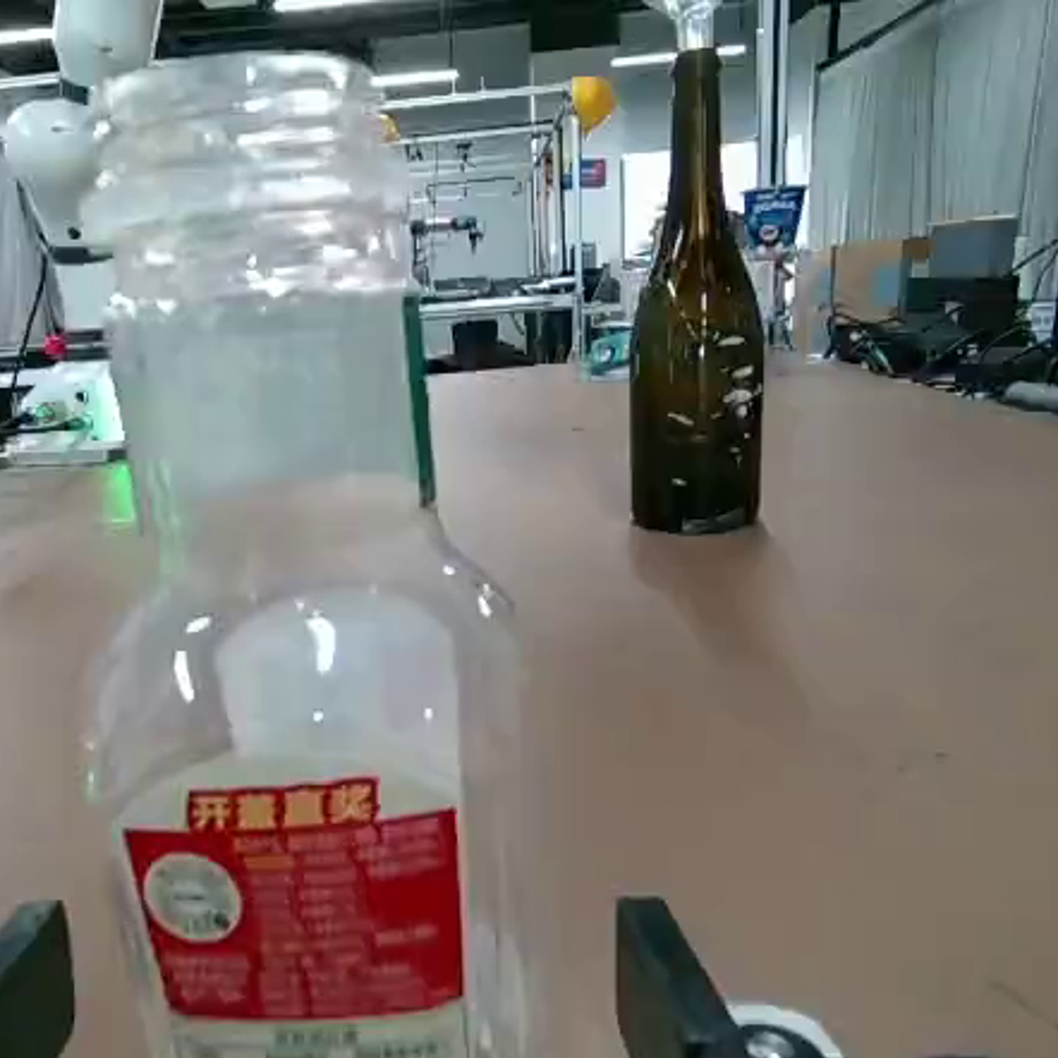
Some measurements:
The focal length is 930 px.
[request] Which way should the dark bottle at pixel (695, 372) slide to reach the farther side edge of the photo, left or right?
[reply] Left.
[request] Rotating the image by a full turn, which half holds the dark bottle at pixel (695, 372), left or right?
[reply] Right.
